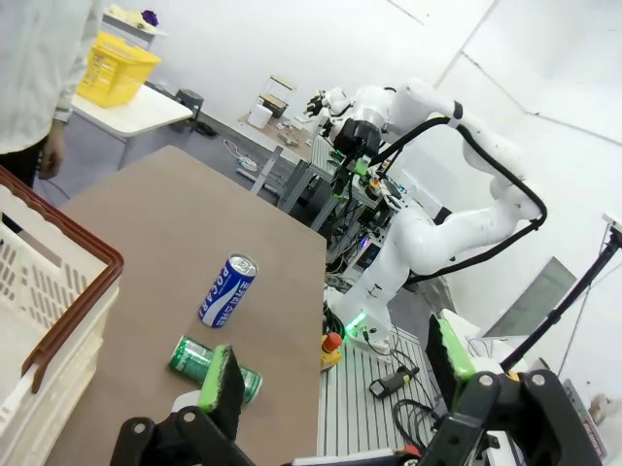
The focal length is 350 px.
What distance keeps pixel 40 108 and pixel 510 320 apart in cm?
137.4

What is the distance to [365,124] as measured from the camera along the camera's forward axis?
2.379 ft

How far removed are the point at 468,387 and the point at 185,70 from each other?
4.098 meters

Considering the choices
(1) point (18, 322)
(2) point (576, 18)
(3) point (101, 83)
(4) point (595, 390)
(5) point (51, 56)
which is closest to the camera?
(1) point (18, 322)

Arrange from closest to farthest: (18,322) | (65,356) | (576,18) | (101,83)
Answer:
(65,356) < (18,322) < (101,83) < (576,18)

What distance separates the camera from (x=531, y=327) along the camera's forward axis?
1.084 metres

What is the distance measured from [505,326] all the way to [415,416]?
17.04 inches

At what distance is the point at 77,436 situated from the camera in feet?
0.964

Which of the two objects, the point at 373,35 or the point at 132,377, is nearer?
the point at 132,377

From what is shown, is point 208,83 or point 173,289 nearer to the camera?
point 173,289

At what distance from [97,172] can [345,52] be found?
253.3cm

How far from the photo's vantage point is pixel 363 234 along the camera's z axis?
111.86 inches

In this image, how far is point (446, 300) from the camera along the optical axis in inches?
136.85

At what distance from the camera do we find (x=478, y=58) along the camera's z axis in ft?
9.823

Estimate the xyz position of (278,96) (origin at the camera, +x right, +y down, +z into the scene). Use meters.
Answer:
(-0.278, -1.194, 2.804)

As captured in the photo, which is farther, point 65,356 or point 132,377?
point 132,377

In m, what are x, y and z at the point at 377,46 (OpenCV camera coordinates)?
(0.655, -1.906, 3.105)

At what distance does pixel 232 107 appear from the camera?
362.1cm

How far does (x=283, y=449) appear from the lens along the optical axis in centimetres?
45.2

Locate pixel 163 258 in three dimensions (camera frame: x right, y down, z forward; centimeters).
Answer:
(-28.0, 3.9, 62.9)

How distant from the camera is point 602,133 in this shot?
6.619ft

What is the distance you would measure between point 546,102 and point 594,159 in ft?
3.848

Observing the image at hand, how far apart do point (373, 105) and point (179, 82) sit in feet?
11.452
